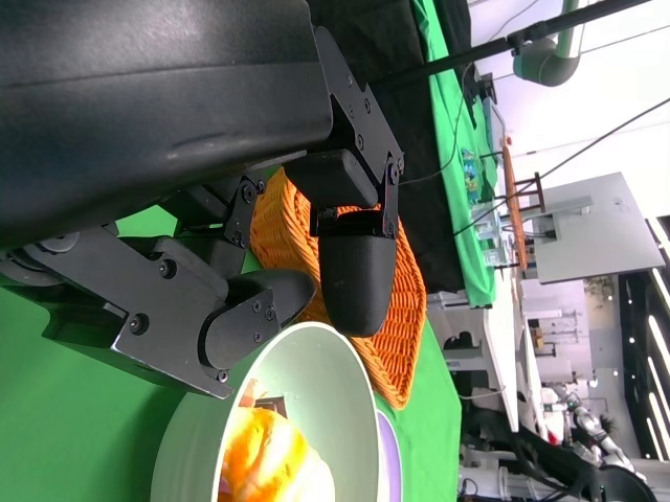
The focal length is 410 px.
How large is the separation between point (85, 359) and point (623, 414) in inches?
225.54

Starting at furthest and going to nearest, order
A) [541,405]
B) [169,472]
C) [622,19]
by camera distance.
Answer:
[541,405]
[622,19]
[169,472]

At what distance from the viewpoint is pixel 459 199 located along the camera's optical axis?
0.983 metres

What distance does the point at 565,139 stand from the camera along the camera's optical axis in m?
1.939

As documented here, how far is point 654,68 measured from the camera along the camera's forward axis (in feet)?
5.611

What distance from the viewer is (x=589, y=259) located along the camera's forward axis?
52.45 inches

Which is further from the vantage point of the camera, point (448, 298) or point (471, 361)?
point (471, 361)

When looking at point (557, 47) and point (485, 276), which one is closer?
point (485, 276)

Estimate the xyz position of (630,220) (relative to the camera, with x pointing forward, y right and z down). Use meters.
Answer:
(1.367, 0.975, -0.108)

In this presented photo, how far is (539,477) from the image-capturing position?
1.862 meters

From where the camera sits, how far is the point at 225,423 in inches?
8.01

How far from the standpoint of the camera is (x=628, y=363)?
176.83 inches

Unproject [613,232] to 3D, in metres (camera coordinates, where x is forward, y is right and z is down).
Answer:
(1.358, 0.911, -0.065)

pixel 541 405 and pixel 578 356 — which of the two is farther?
pixel 578 356

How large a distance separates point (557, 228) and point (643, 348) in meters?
4.052

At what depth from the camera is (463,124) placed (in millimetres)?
1047

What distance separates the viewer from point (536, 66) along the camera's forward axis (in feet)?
4.428

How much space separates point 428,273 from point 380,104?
0.479 meters

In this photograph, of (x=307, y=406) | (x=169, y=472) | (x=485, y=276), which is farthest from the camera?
(x=485, y=276)

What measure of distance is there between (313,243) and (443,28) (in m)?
0.886

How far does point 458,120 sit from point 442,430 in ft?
2.283

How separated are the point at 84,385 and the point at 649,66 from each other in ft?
7.363

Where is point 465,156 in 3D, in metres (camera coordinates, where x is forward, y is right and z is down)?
(1.044, 0.314, -0.245)
